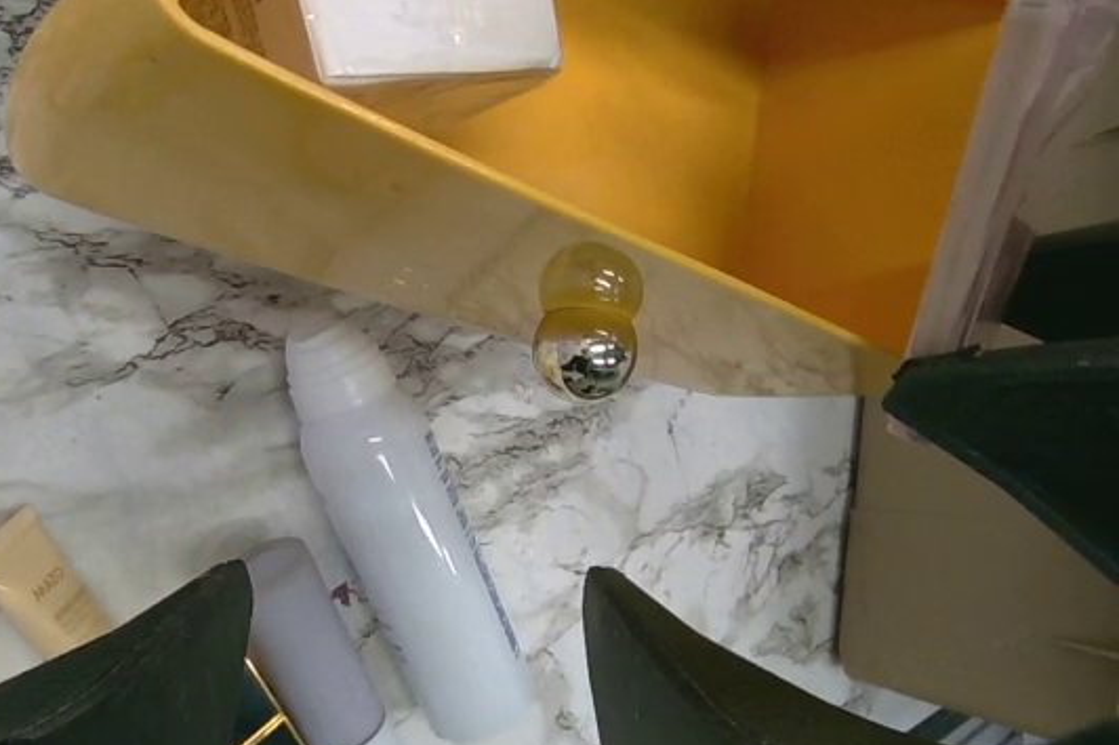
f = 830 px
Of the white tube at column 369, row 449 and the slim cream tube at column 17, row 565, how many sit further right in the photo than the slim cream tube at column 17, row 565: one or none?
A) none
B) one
B
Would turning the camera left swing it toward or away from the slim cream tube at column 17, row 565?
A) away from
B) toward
B
